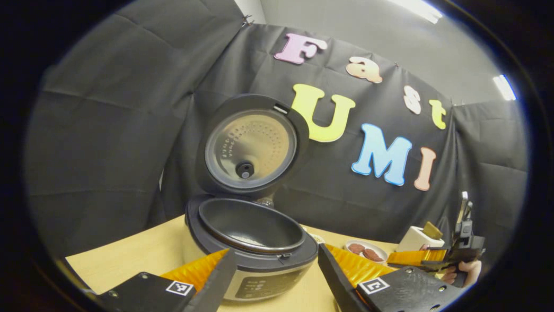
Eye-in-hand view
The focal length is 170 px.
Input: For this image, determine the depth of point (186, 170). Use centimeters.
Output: 81.8 cm.
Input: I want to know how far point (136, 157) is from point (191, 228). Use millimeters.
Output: 615 mm.
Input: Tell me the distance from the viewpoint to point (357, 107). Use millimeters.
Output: 884 mm.
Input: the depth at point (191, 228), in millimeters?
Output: 223 mm.
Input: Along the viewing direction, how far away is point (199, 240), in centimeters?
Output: 20.1 cm.
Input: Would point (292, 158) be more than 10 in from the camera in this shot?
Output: Yep.
